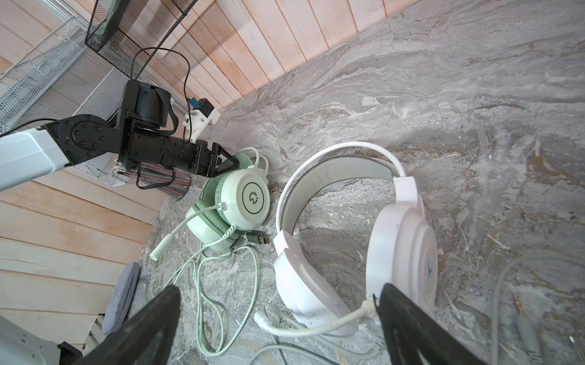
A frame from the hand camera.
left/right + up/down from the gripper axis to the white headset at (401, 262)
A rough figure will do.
Go 9 cm right and 3 cm down.
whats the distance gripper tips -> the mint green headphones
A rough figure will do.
My estimate: 26 cm.
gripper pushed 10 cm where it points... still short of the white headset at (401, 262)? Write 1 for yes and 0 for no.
0
